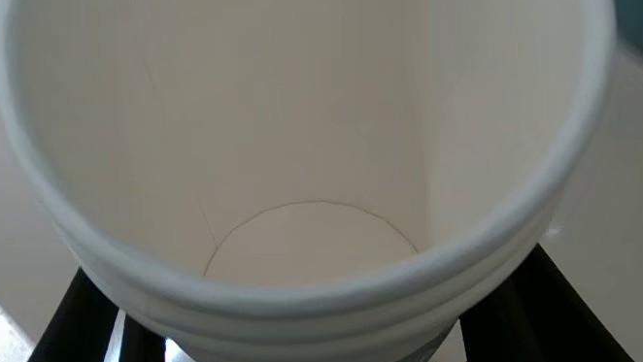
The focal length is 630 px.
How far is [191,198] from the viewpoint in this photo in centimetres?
14.1

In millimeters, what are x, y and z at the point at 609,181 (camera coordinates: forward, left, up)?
(237, -101, -1)

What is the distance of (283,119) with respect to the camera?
0.469 ft

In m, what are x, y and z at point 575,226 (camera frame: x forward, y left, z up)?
(0.227, -0.086, -0.016)

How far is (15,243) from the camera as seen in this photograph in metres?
0.25

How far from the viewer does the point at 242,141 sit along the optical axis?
0.470ft

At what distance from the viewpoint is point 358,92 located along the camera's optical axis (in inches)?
5.35

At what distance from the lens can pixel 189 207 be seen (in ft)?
0.46

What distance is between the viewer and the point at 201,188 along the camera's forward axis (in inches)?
5.69

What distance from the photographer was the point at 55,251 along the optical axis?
24.4 cm

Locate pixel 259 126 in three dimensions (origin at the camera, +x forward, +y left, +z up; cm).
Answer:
(14.3, 1.4, 1.2)

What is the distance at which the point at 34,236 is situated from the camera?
25.0 centimetres
